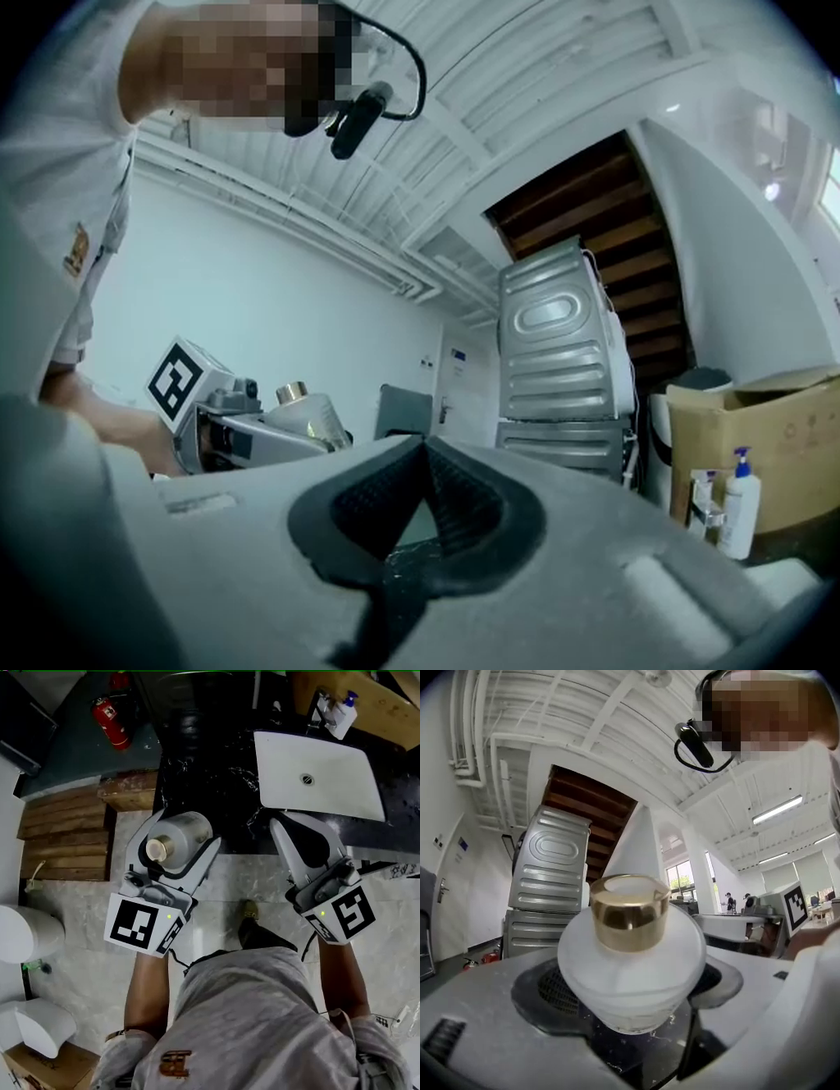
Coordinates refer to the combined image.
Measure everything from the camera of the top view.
Point 259,358 appears at a camera distance of 5.0 feet.
Along the camera's viewing axis, point 296,358 is 5.6 feet out.
Of the two, the bottle @ 296,417 and point 539,473, the farther is the bottle @ 296,417.
The segment joining point 361,384 and the bottle @ 296,417 has a length of 6.5 feet.
